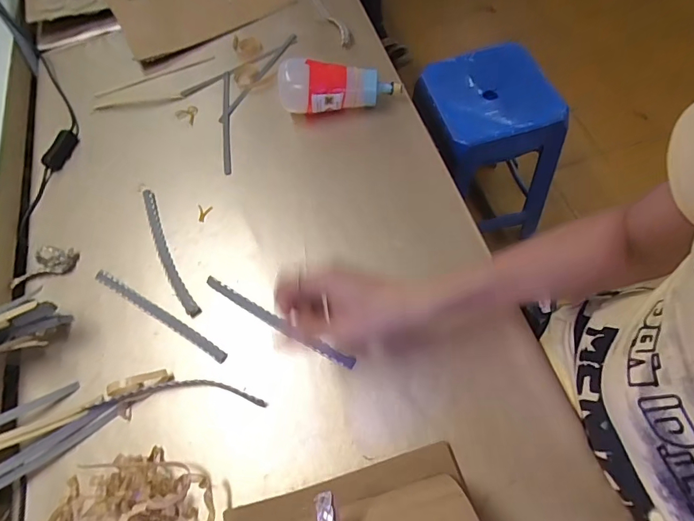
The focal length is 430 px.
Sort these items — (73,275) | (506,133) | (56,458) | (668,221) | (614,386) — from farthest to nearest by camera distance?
(506,133) > (73,275) > (56,458) > (668,221) > (614,386)

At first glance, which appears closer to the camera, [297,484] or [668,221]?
[668,221]

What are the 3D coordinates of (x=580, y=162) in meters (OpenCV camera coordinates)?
(0.736, -0.310, 1.352)

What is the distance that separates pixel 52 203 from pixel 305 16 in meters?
0.447

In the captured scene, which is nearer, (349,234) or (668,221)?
(668,221)

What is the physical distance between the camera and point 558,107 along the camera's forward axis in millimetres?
863

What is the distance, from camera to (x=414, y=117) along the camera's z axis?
0.570 meters

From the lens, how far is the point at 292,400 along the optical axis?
0.425 m

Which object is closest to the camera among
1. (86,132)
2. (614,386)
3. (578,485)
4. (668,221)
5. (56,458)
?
(614,386)

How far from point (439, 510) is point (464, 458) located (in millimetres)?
88

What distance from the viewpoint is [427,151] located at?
0.548 metres

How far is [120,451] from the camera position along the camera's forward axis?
0.421 metres

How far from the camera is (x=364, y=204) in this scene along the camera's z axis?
0.526 meters

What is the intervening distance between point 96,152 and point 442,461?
0.590 metres

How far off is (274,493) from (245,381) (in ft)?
0.352

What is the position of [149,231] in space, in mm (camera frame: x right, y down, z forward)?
(-240, -35, 522)

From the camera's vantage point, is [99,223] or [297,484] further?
[99,223]

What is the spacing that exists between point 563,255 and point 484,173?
979mm

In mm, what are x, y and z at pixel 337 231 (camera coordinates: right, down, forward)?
(-11, -35, 508)

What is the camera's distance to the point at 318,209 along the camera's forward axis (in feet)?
1.718

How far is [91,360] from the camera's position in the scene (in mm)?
465

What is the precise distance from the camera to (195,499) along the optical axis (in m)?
0.393

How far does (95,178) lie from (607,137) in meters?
1.724
